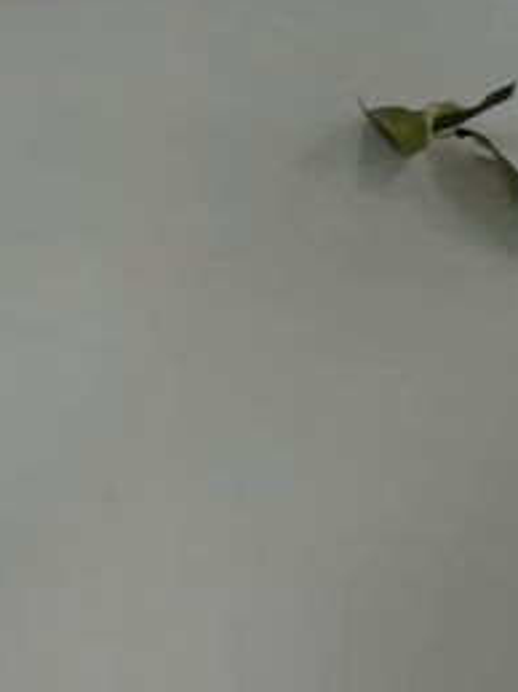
Can you tell how far the surface at (x=473, y=284) is from the camera, in centimeters?
Approx. 48.3 centimeters
how far away is the surface at (x=297, y=142) from the surface at (x=401, y=129)
Give it in centimeters.
Approx. 5.2 centimeters
If you measured straight from the surface at (x=57, y=450) to the surface at (x=473, y=284) with a ruler, what would you get, in centimeters?
Approx. 20.1 centimeters
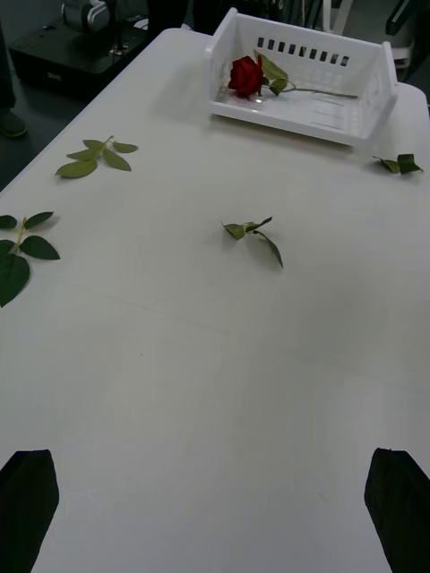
Can you tell how far the surface at (x=184, y=375) is from the camera, in centimeters?
Approx. 41.2 centimeters
how far away is the surface at (x=184, y=388) from the surface at (x=158, y=349)
Give it in centimeters.
Approx. 5.7 centimeters
If you measured straight from the surface at (x=147, y=208) to the surface at (x=55, y=426) with a ruler, what would you get, in centimeters?
Approx. 34.0 centimeters
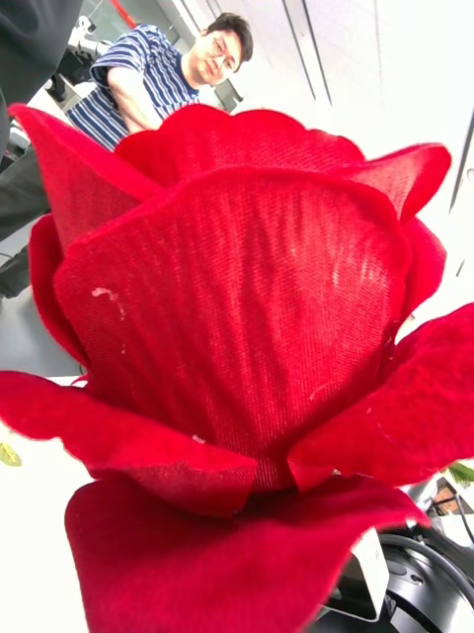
Can you tell how far the surface at (x=52, y=355) is from the camera, in centimeters?
Approx. 207.6 centimeters
how far away is the surface at (x=66, y=587) from the surface at (x=400, y=41)
Give it in centimeters.
Approx. 343.6 centimeters
If you measured straight from the surface at (x=454, y=63) to the surface at (x=52, y=355) with a ruler, what would you get, in centimeters?
Approx. 305.1 centimeters
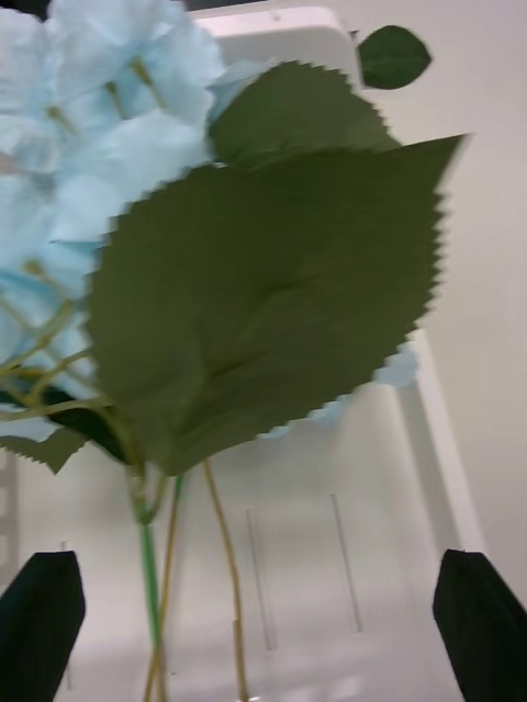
Can you tell how far the surface at (x=507, y=94) is from the camera, in centimeters?
Approx. 34.9 centimeters
how far away is the surface at (x=98, y=500) from the surface at (x=507, y=94)
Give it in centimeters.
Approx. 43.4 centimeters
If you measured straight from the surface at (x=372, y=442) to the surface at (x=504, y=247) with a ruler, what would you get, in centimeters?
Approx. 17.7 centimeters
